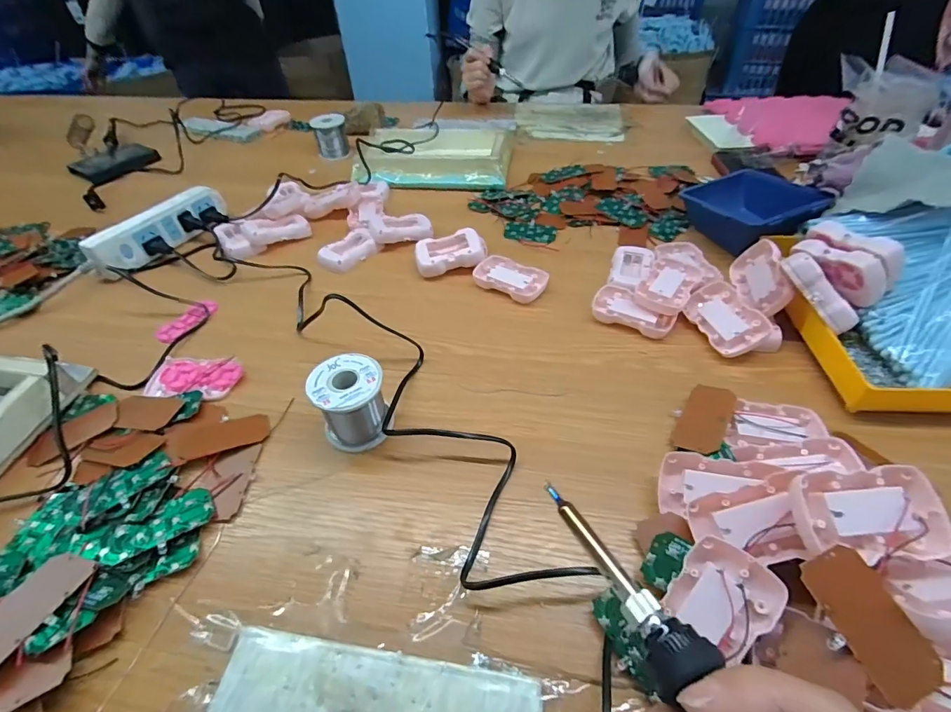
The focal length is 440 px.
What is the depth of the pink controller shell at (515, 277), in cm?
53.3
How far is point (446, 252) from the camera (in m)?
0.544
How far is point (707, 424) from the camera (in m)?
0.376
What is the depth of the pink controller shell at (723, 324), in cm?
46.2
